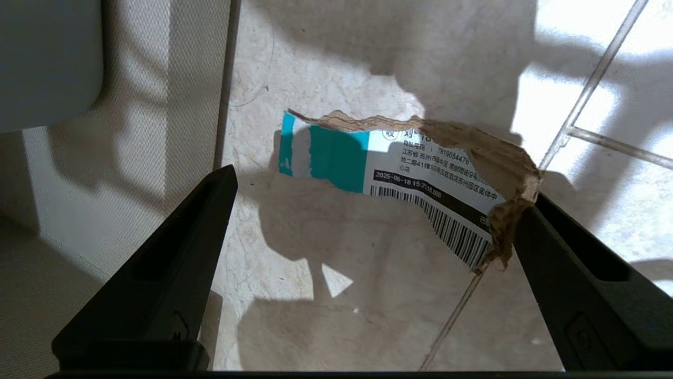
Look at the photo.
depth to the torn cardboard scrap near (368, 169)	14.5cm.
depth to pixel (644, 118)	10.3cm.
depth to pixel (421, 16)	12.0cm.
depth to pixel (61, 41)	12.7cm.
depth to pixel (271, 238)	19.3cm.
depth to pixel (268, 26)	15.2cm.
